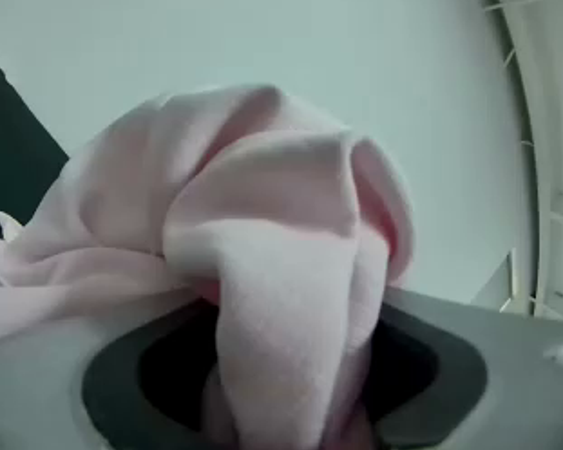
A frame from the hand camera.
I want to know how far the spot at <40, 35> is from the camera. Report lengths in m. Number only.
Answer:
0.530
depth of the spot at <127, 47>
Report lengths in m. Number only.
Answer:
0.648
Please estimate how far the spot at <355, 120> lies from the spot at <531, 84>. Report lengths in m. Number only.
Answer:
1.295
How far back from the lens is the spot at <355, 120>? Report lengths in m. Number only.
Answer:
1.030
